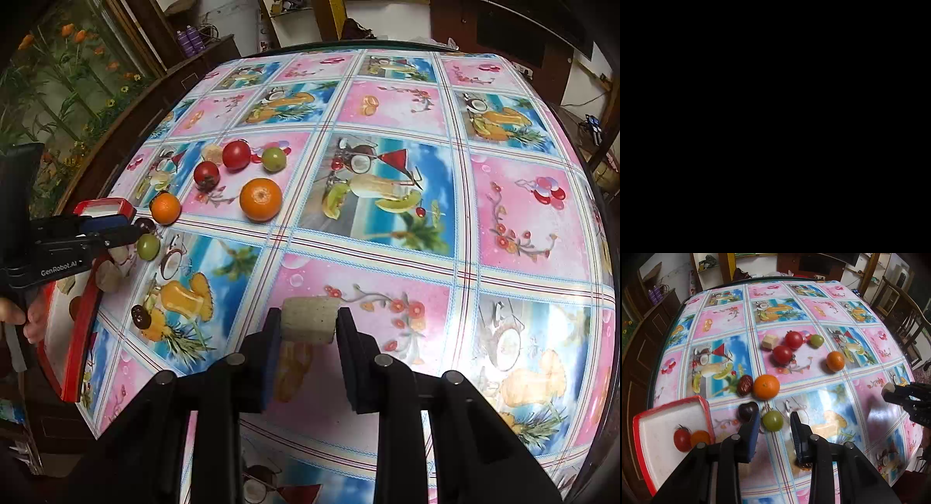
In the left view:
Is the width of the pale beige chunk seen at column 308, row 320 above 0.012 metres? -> Yes
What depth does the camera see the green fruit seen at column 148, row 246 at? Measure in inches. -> It's about 8.0 inches away.
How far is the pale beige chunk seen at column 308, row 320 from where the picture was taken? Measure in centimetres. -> Somewhere near 10.7 centimetres.
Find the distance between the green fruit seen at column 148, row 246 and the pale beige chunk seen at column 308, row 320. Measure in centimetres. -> Approximately 19.3 centimetres.
